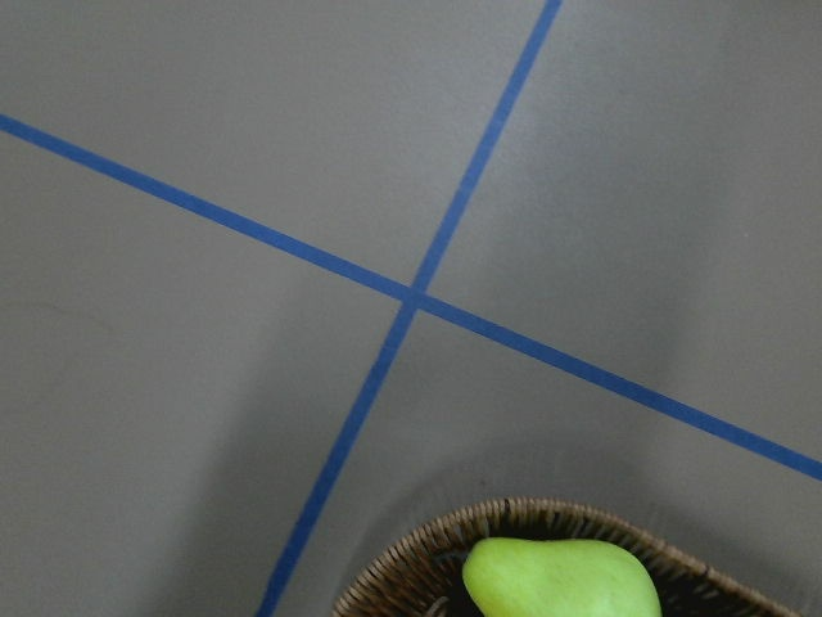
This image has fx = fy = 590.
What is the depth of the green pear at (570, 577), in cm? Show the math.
Actual size ≈ 8.4 cm
Opposite edges: (463, 577), (650, 577)
Size in pixels = 650 − 463 = 187 px
Distance = focal length × actual size / size in pixels = 590 × 8.4 / 187 = 26.5 cm
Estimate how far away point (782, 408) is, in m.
0.344
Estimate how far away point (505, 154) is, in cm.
37.1
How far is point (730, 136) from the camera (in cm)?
37.7
